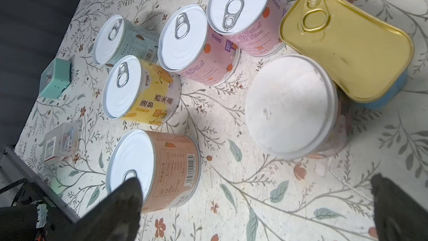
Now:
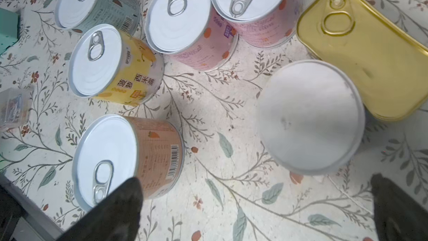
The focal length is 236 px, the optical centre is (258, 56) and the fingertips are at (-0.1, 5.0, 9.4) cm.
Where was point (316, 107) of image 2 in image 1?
[291, 94]
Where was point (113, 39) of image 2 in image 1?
[135, 67]
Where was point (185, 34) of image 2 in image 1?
[189, 53]
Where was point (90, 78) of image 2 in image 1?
[119, 102]
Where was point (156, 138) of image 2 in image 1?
[172, 148]
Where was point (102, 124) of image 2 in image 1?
[128, 139]
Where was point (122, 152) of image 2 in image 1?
[143, 161]
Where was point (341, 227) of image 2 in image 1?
[346, 219]
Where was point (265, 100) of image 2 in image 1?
[250, 95]
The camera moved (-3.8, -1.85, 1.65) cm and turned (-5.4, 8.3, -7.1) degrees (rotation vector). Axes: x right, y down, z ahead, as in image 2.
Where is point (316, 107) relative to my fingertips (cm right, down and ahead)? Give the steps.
Match in image 1: (291, 94)
Lens distortion: small
Without the rotation = (291, 94) rotated by (5.4, -8.3, 7.1) degrees = (253, 73)
Disparity in x = 253 - 316 = -63 px
Pixels from centre = 253 - 258 = -5 px
Depth = (focal length * move right - pixels from centre * move ahead) / disparity = (236 * (-3.8) - (-5) * 1.65) / (-63) = (-896.8 - (-8.25)) / (-63) = -888.55 / (-63) = 14.1 cm
Right of the camera: about 3.4 cm
Down from the camera: about 2.8 cm
From the fingertips = (right, down, depth) - fingertips = (3.4, 2.8, 14.1) - (-0.1, 5.0, 9.4) = (3.5, -2.2, 4.7) cm
Between the fingers? no
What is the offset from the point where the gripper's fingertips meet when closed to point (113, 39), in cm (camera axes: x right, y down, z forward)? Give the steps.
Match in image 1: (135, 67)
Lens distortion: small
Without the rotation = (135, 67) rotated by (5.4, -8.3, 7.1) degrees = (88, 26)
Disparity in x = 88 - 113 = -25 px
Pixels from centre = 88 - 258 = -170 px
Depth = (focal length * move right - pixels from centre * move ahead) / disparity = (236 * (-3.8) - (-170) * 1.65) / (-25) = (-896.8 - (-280.5)) / (-25) = -616.3 / (-25) = 24.7 cm
Right of the camera = (x - centre x) * depth / focal length = (113 - 258) * 24.7 / 236 = -15.2 cm
Down from the camera = (y - centre y) * depth / focal length = (39 - 56) * 24.7 / 236 = -1.8 cm
From the fingertips = (right, down, depth) - fingertips = (-15.2, -1.8, 24.7) - (-0.1, 5.0, 9.4) = (-15.1, -6.8, 15.3) cm
Between the fingers? no
